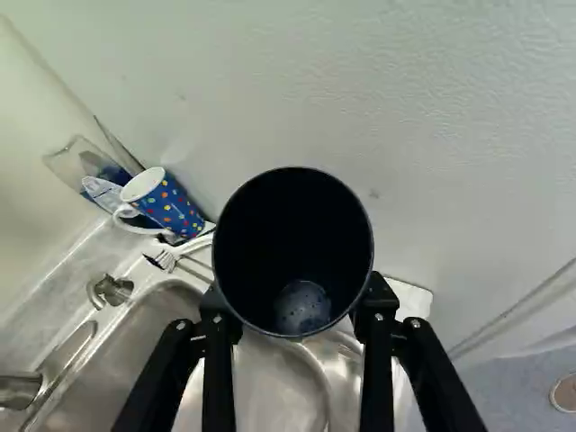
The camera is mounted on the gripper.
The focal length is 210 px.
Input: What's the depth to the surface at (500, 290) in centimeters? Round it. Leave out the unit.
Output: 22
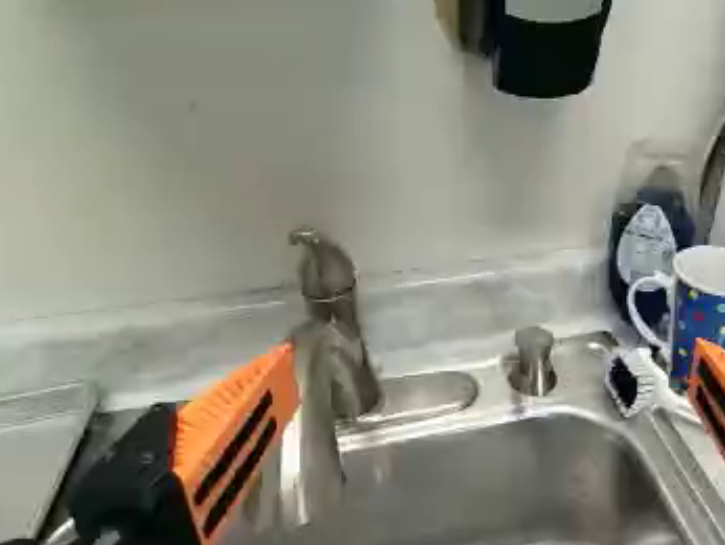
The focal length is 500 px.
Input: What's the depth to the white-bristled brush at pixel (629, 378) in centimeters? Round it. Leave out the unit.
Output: 46
